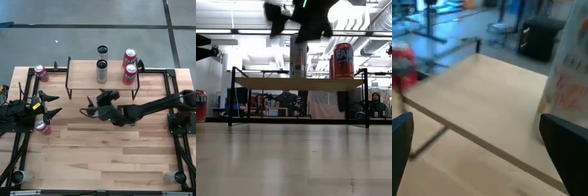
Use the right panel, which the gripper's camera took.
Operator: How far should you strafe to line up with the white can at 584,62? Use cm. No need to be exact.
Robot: 8 centimeters to the right
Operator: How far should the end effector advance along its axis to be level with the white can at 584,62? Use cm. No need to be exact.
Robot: Roughly 5 centimeters
